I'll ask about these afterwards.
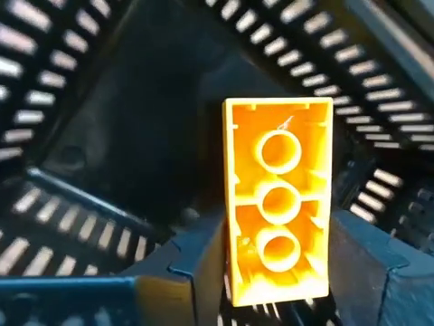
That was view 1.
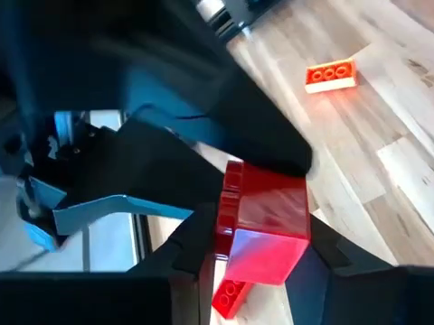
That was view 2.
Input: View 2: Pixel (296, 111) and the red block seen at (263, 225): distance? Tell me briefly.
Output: Around 37.8cm, point to point.
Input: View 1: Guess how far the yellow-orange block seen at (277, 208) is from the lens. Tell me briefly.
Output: Somewhere near 9.4cm.
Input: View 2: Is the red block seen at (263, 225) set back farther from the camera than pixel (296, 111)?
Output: no
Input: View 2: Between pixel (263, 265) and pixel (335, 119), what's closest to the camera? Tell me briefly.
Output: The nearer one is pixel (263, 265).
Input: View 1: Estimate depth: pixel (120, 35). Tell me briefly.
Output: Roughly 11.0cm.
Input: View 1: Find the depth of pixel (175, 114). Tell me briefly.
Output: The camera is 12.1cm from pixel (175, 114).
